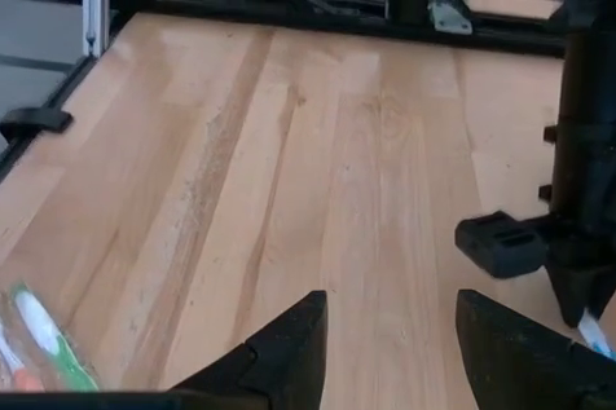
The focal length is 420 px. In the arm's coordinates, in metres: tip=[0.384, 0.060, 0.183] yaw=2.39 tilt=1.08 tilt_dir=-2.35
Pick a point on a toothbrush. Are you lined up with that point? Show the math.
Toothbrush: pixel (47, 335)
Going straight down, the gripper lands: below the image
Offset right in the image ≈ -0.203 m
Offset up in the image ≈ 0.071 m
Image right, in the arm's axes = (cos(yaw), sin(yaw)) = (cos(2.39), sin(2.39)) = (-0.731, 0.683)
Image up, in the arm's axes = (-sin(yaw), cos(yaw)) = (-0.683, -0.731)
Move = offset right × image right + offset up × image up = -0.203 × (-0.731, 0.683) + 0.071 × (-0.683, -0.731) = (0.100, -0.191) m
New position = tip + move = (0.384, 0.060) + (0.100, -0.191) = (0.484, -0.131) m
Length of the move = √(0.100² + (-0.191)²) = 0.216 m
Lined up (within 0.02 m)? 0.216 ≥ 0.02, so no
